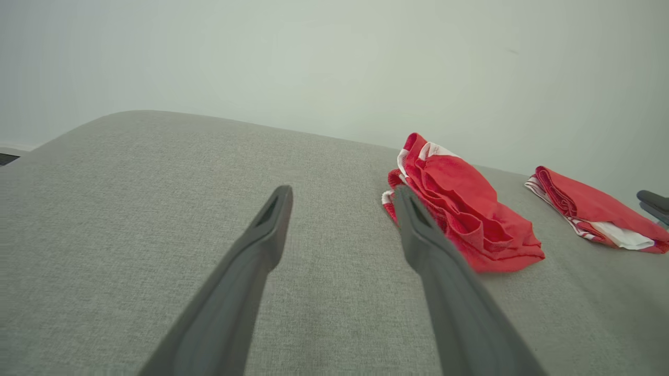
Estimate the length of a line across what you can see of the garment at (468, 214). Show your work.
Actual span ≈ 18.1 cm
Edges: (394, 169), (542, 258)
Apparent span = sqrt((542 - 394)^2 + (258 - 169)^2) = 173 px
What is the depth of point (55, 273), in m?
0.16
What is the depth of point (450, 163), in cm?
27.4
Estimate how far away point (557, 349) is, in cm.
19.5
